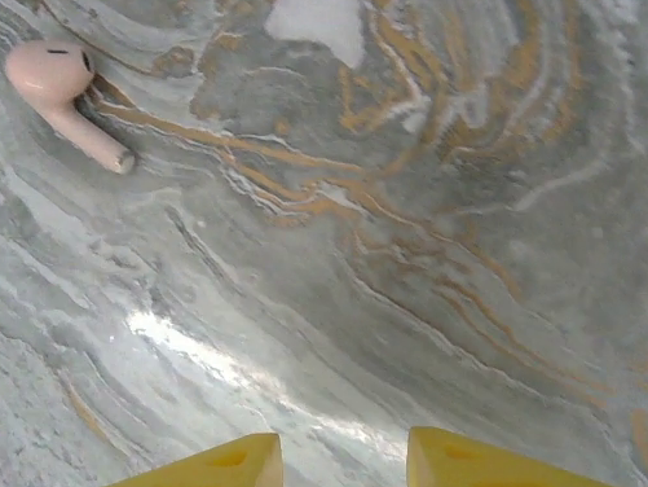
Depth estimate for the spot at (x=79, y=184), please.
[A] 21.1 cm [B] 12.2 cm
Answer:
[B]
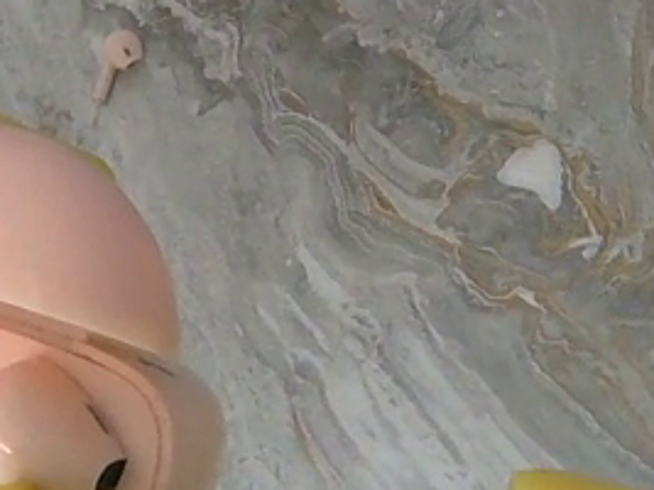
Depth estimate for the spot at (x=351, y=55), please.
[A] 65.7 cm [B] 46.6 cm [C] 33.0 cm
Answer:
[C]
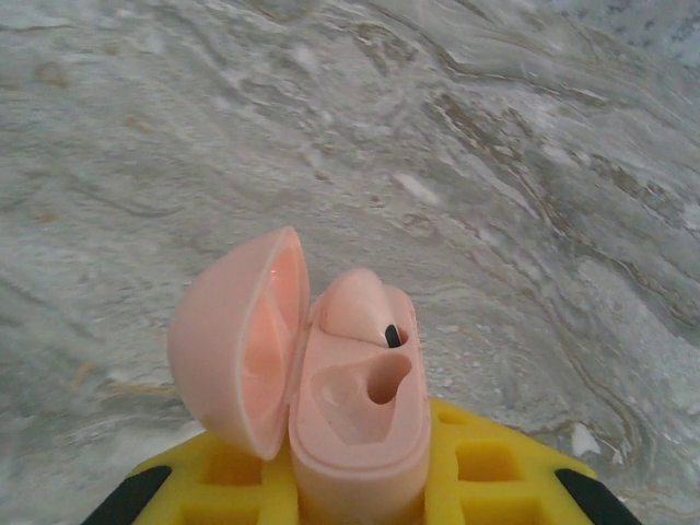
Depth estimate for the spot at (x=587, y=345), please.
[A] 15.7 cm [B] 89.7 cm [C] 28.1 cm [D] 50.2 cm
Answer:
[C]
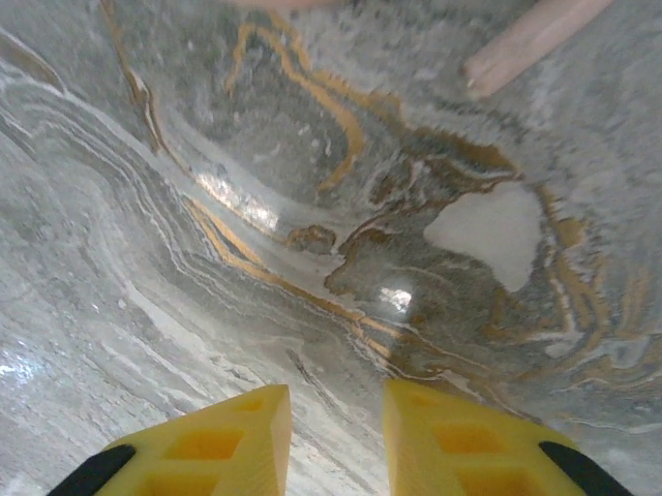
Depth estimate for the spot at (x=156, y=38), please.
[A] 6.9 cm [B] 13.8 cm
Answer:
[A]
